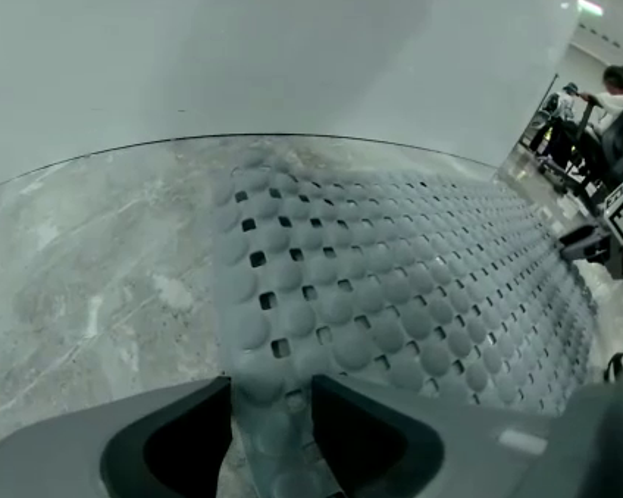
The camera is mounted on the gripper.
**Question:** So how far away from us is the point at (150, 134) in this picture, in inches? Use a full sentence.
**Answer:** From the lens, the point at (150, 134) is about 8.4 inches away.

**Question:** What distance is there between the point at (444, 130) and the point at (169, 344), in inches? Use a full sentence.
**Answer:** Measured in 3D, the distance from the point at (444, 130) to the point at (169, 344) is 21.7 inches.

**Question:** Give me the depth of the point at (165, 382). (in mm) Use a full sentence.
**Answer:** Seen from the camera, the point at (165, 382) lies at a depth of 89 millimeters.

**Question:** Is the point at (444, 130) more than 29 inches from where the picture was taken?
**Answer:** No

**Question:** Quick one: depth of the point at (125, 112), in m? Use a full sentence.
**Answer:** From where the picture was taken, the point at (125, 112) is about 0.181 meters away.

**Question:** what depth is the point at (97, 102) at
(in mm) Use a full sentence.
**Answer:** The z-distance from the camera to the point at (97, 102) is 154 millimeters.

